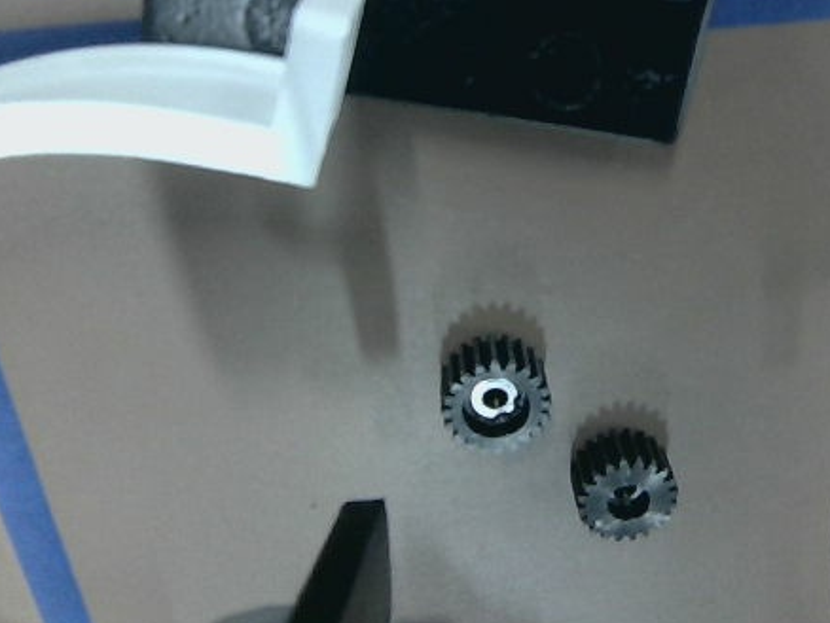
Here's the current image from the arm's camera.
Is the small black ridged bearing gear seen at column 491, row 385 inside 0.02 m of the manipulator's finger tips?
No.

